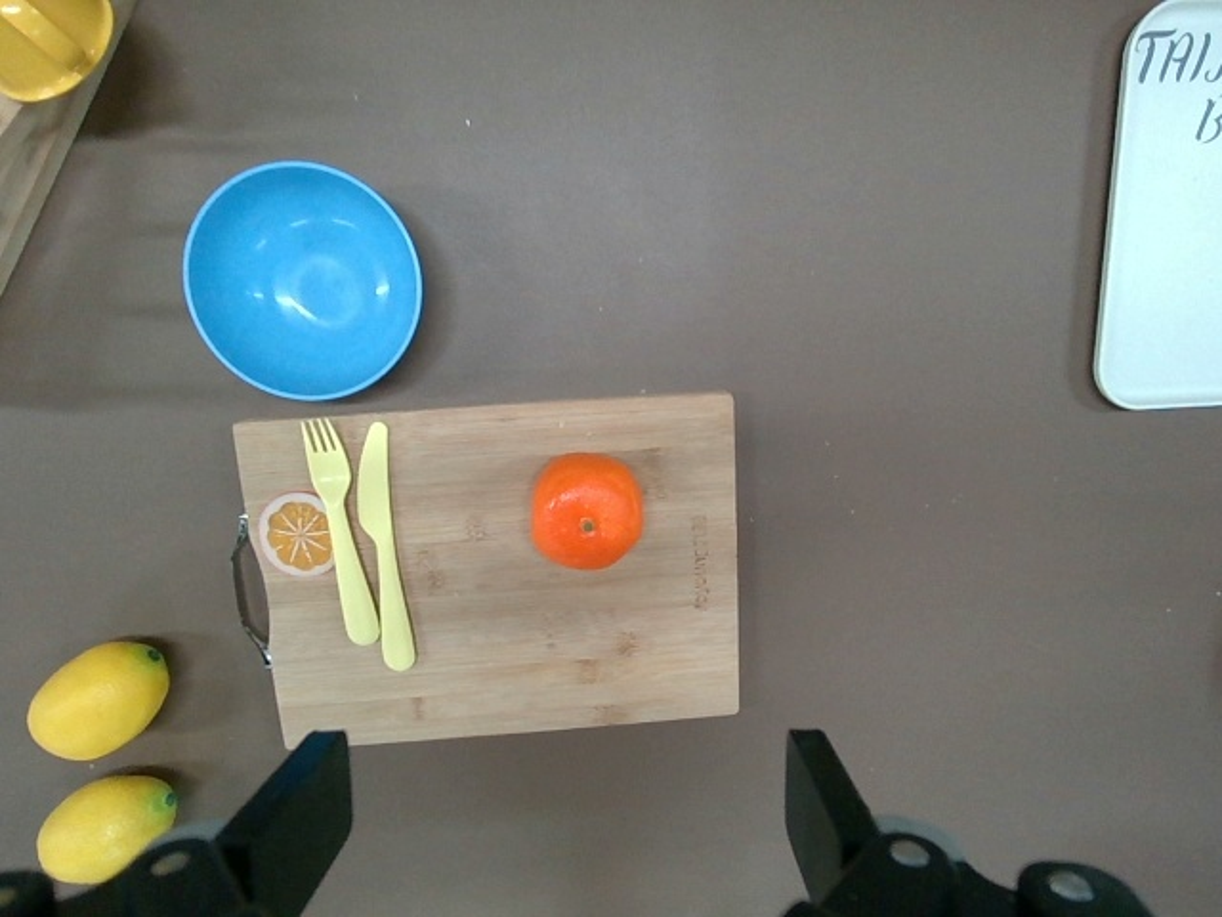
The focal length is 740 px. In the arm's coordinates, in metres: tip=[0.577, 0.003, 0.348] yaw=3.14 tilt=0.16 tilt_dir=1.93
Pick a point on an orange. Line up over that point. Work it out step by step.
Orange: pixel (587, 507)
Where the gripper would land: (572, 442)
Offset right in the picture: about 0.008 m
Offset up in the picture: about -0.028 m
Picture right, in the arm's axes = (cos(yaw), sin(yaw)) = (cos(3.14), sin(3.14)) = (-1.000, 0.002)
Picture up, in the arm's axes = (-sin(yaw), cos(yaw)) = (-0.002, -1.000)
Move = offset right * picture right + offset up * picture up = 0.008 * (-1.000, 0.002) + (-0.028) * (-0.002, -1.000) = (-0.008, 0.028) m
New position = tip + move = (0.577, 0.003) + (-0.008, 0.028) = (0.569, 0.031) m
Length of the move = sqrt((-0.008)^2 + 0.028^2) = 0.029 m
Already lined up (within 0.02 m)? 0.029 >= 0.02, so no
